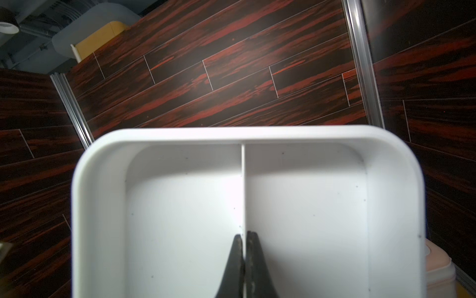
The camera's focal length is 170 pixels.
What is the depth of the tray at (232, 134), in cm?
7.9
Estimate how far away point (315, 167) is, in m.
0.10
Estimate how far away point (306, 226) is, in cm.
10.5
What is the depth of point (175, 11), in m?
0.60
